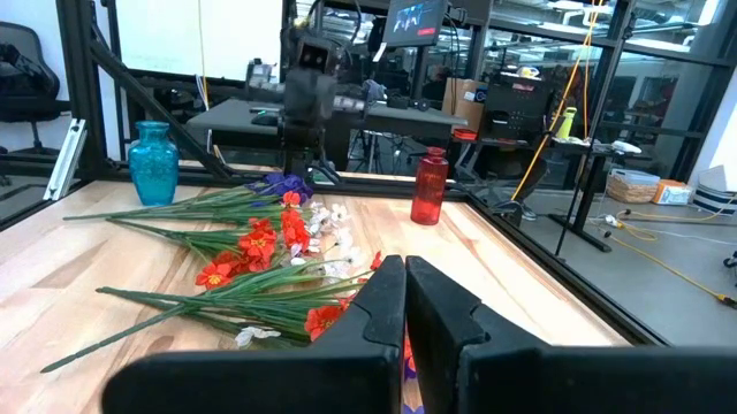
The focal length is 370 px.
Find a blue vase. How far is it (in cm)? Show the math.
Pixel: (152, 154)
Edges: (153, 121), (153, 205)
Span in pixels = 205 - 121 = 84 px
Physical span ≈ 13.2 cm
Depth = focal length * physical span / span in pixels = 370 * 13.2 / 84 = 58.1 cm
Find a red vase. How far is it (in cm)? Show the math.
Pixel: (433, 162)
Edges: (423, 223), (437, 147)
Span in pixels = sqrt((437 - 423)^2 + (223 - 147)^2) = 77 px
Physical span ≈ 13.5 cm
Depth = focal length * physical span / span in pixels = 370 * 13.5 / 77 = 64.9 cm
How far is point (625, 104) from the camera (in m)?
4.318
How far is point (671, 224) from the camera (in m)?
3.792
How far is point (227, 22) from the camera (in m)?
2.868
